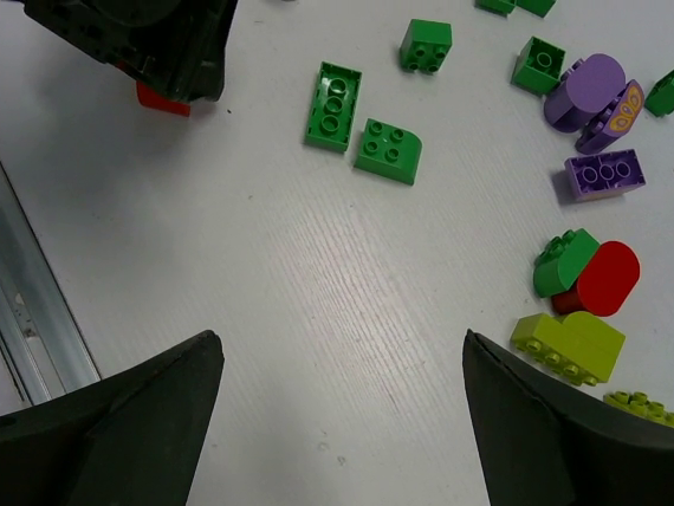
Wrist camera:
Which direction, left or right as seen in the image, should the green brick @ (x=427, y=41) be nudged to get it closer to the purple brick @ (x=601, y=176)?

right

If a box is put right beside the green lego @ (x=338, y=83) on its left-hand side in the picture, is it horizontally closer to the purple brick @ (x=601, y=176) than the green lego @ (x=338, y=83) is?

no

